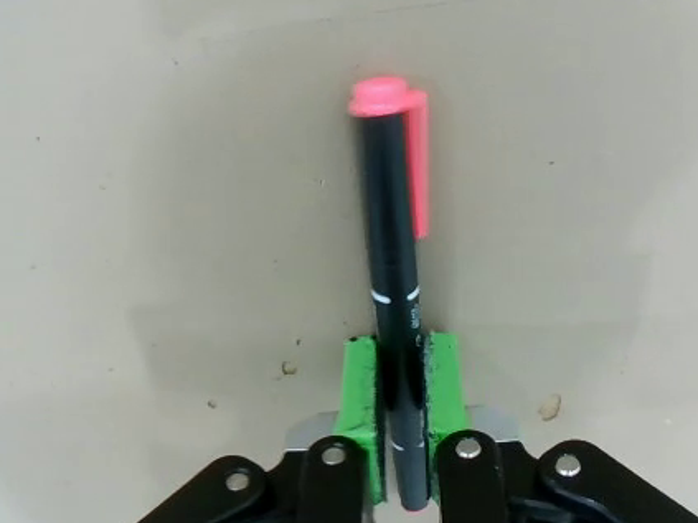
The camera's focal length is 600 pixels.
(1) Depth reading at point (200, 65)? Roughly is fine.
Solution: 112 mm
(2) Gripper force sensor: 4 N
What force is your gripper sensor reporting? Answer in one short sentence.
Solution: The gripper force sensor reads 4 N.
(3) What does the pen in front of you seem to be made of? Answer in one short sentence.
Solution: It seems to be made of plastic.
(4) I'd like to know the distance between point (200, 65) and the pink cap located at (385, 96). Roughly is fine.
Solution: 37 mm
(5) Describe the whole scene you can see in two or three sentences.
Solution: A black pen with a pink end and clip lies between two green-padded gripper fingers attached to black linkages. The surface beneath is plain and pale grey, with a few small specks and bits of debris scattered on it.
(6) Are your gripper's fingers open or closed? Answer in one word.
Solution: Closed
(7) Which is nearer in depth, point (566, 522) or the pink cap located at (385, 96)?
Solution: point (566, 522)
